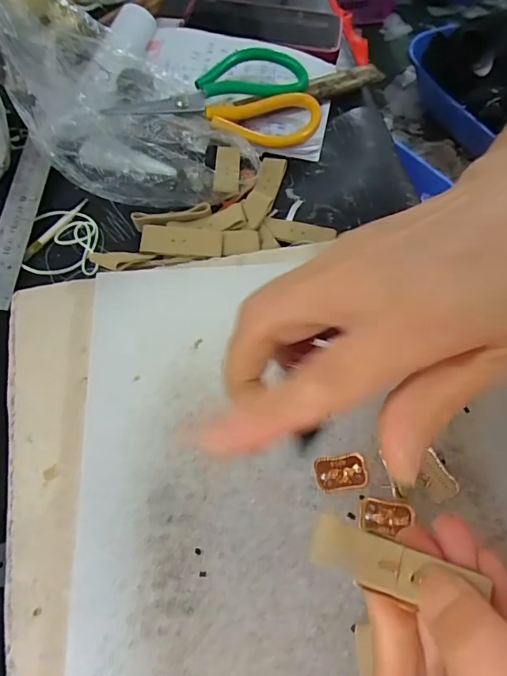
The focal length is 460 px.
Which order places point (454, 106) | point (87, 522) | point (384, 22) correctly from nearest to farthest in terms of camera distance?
point (87, 522)
point (454, 106)
point (384, 22)

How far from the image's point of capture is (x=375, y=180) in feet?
1.32

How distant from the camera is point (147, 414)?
0.26 meters

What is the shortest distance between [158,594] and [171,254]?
21.9 centimetres

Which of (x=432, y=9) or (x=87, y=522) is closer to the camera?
(x=87, y=522)

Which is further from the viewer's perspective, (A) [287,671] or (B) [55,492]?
(B) [55,492]

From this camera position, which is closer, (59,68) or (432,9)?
(59,68)

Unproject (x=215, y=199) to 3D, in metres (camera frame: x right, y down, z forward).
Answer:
(-0.031, -0.112, 0.376)

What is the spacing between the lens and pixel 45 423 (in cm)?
27.9

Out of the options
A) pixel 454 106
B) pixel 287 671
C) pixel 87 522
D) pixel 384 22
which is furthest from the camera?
pixel 384 22

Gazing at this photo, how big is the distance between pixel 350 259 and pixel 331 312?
0.02m

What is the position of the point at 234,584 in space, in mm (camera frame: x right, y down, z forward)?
(-9, 118, 223)

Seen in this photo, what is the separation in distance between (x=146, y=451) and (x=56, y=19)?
364mm

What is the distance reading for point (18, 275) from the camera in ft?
1.14

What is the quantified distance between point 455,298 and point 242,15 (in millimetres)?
508

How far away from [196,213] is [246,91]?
144 mm

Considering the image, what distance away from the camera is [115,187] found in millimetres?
361

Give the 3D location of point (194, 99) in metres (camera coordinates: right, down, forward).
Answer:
(-0.051, -0.205, 0.400)

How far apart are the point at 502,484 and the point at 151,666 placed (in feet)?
0.64

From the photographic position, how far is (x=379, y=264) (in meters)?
0.15

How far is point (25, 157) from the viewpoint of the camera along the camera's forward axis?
0.39 meters

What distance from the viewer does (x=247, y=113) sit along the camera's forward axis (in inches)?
16.21

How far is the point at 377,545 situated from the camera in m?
0.15
